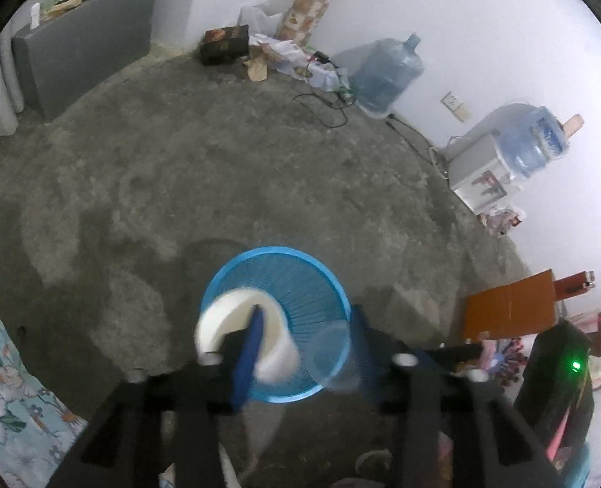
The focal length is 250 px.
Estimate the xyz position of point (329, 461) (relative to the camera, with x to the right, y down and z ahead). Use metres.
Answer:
(0.072, 0.555, 0.459)

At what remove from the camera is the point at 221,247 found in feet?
1.83

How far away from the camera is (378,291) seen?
2.255 feet

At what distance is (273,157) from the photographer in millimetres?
709

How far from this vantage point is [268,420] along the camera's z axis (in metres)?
0.46

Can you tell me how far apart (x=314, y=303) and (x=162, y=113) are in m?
0.71

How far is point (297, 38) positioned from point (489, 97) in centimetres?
95.7

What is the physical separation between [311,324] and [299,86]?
3.018ft

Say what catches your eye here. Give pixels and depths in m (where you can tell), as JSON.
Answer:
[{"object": "white paper cup", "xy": [280, 360]}, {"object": "dispenser", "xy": [483, 170], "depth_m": 0.909}, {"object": "blue mesh trash basket", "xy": [303, 288]}, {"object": "grey cabinet", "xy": [83, 40]}]

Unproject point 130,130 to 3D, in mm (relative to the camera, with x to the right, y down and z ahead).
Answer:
(-500, -340, 560)

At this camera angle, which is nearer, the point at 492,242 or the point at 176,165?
the point at 176,165

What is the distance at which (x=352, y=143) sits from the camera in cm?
87.9

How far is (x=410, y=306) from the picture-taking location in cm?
71.6

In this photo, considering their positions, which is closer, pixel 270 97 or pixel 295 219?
pixel 295 219

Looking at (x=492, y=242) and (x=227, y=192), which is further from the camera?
(x=492, y=242)

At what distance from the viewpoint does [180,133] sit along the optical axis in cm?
61.9

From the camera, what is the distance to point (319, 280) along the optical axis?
42.4 cm

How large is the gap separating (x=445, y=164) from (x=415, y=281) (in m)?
0.81
